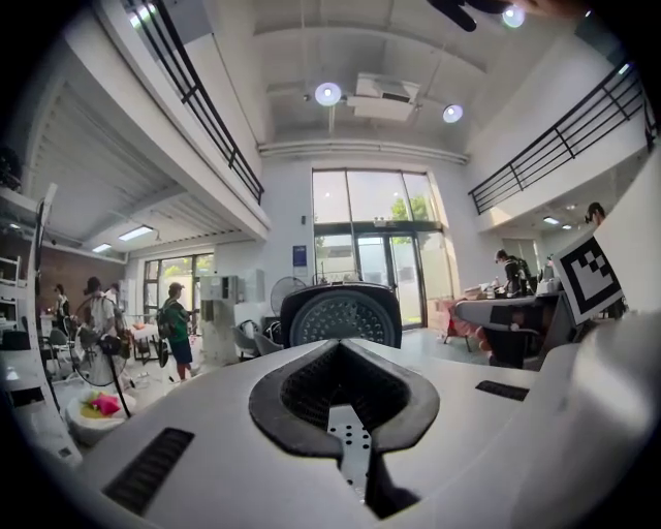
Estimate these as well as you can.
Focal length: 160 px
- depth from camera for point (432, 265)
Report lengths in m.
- 3.64 meters
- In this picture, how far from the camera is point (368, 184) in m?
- 3.90 meters
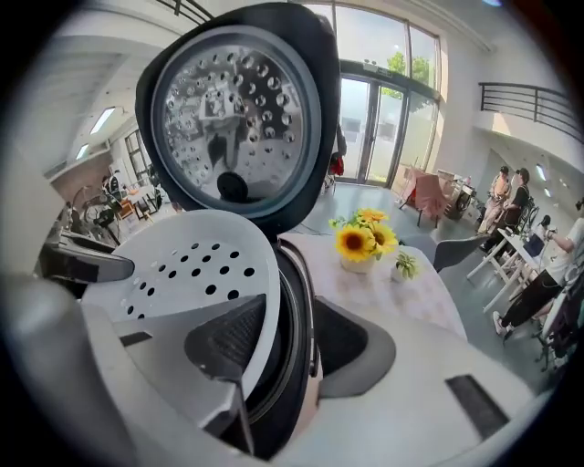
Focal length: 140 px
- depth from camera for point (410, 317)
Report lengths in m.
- 0.25 meters
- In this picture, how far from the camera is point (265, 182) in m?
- 0.16 meters
